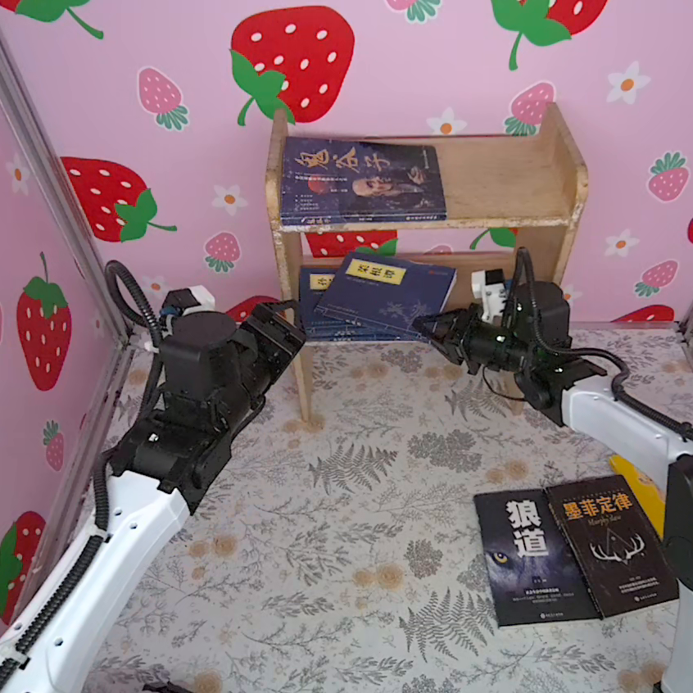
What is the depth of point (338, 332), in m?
0.906
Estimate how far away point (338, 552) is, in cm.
93.2
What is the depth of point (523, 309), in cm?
72.7
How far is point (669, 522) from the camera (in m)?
0.554
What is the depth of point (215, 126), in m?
0.955
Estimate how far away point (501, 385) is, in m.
1.147
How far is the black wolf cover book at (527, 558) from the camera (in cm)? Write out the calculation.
Opposite edges: (485, 567), (569, 550)
Actual span ≈ 13.4 cm
Apparent span = √((569 - 485)² + (567 - 550)²) = 86 px
Focal length ≈ 600 px
Depth = focal length · actual span / apparent span = 600 · 13.4 / 86 = 93.5 cm
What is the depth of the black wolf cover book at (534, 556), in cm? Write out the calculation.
Opposite edges: (521, 490), (548, 623)
Actual span ≈ 20.6 cm
Apparent span = √((548 - 521)² + (623 - 490)²) = 136 px
Depth = focal length · actual span / apparent span = 600 · 20.6 / 136 = 90.9 cm
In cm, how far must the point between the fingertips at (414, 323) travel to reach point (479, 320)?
10.2
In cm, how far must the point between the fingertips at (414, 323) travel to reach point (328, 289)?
15.7
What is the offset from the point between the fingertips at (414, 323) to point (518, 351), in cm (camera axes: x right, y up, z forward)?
12.8, -4.6, -10.0
